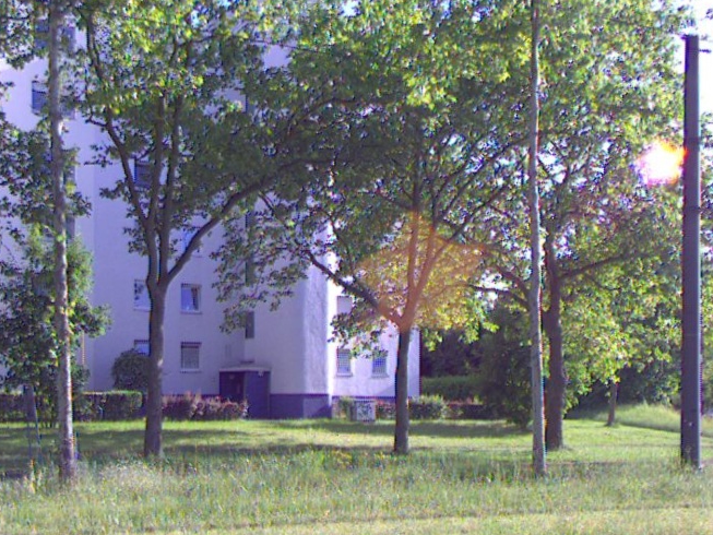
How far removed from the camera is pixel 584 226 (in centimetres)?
3563

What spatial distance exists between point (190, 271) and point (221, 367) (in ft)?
16.2

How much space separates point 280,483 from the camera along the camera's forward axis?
13477 mm

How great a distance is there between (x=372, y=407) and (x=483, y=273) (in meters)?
14.5

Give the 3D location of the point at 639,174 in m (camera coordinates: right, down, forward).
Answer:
(7.65, -2.37, 31.24)

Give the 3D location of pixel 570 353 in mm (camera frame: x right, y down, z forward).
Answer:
(8397, 3363, 44011)

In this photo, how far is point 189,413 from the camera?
41608 mm

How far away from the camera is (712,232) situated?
36619 millimetres

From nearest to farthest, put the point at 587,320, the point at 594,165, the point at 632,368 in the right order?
1. the point at 594,165
2. the point at 587,320
3. the point at 632,368

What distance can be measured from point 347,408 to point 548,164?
14712 millimetres

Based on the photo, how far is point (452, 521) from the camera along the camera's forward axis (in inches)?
437

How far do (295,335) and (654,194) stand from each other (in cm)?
2384

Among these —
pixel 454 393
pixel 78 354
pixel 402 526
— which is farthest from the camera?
pixel 454 393

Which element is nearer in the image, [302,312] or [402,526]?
[402,526]

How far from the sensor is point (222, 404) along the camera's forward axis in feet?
155

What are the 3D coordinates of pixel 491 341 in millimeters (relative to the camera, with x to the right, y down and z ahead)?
(6116, 3353, 50510)

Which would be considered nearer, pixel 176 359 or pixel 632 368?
pixel 176 359

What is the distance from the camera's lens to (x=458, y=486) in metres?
14.8

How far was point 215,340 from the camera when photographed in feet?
175

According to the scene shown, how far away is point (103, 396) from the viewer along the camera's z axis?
4327 centimetres

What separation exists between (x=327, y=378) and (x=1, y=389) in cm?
2156

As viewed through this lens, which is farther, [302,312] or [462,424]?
[302,312]

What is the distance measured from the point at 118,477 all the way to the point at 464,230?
81.5ft
